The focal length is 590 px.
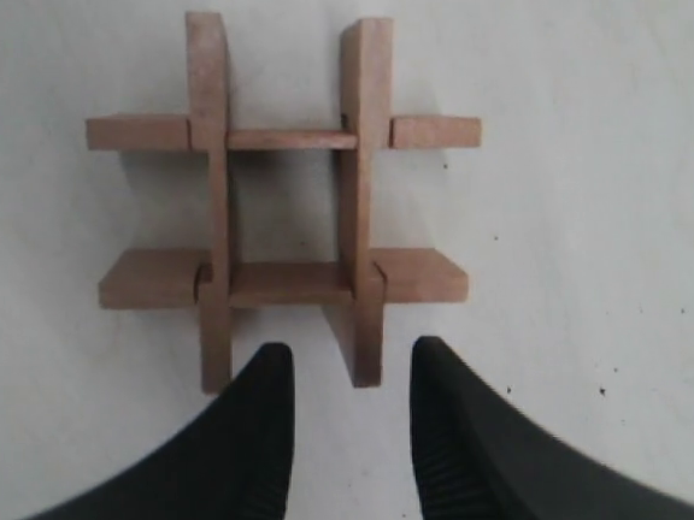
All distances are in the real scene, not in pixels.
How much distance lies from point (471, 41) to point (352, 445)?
108 mm

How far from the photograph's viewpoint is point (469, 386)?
0.095 m

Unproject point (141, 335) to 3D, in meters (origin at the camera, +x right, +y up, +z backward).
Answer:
(-0.051, -0.019, -0.146)

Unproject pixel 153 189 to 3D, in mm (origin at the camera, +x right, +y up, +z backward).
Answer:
(-45, 16, -137)

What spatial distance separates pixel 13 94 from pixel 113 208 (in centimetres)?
3.2

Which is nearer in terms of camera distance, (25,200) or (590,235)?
(25,200)

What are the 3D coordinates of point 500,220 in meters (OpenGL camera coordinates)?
(0.039, 0.010, -0.153)

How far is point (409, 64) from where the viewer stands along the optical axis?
5.49 inches

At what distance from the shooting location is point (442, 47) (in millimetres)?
140

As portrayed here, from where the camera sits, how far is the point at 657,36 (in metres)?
0.148

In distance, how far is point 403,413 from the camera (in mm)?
163

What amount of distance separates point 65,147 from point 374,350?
3.24 inches

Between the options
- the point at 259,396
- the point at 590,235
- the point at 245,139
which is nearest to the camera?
the point at 259,396

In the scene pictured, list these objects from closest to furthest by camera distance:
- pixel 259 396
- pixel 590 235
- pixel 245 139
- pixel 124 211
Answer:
1. pixel 259 396
2. pixel 245 139
3. pixel 124 211
4. pixel 590 235

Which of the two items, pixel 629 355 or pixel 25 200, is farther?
pixel 629 355

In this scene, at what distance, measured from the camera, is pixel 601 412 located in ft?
0.568

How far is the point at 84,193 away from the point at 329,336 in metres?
0.068

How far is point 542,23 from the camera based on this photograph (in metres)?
0.142

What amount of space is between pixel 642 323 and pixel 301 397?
0.096m

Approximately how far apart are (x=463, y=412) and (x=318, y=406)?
77 mm

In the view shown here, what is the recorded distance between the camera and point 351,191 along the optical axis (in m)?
0.127

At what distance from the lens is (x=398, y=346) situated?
0.157 meters

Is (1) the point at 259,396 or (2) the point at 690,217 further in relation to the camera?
(2) the point at 690,217
